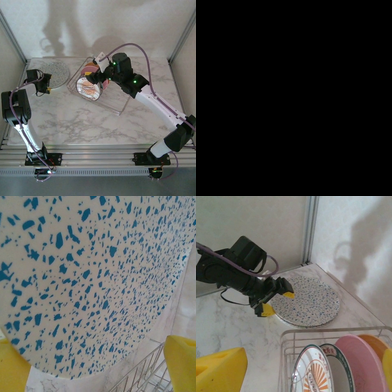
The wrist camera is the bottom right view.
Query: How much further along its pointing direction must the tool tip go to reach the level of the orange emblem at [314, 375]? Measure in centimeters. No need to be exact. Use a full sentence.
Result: In the pointing direction, the distance still to close between the jaws and the orange emblem at [314, 375] is 16 centimeters.
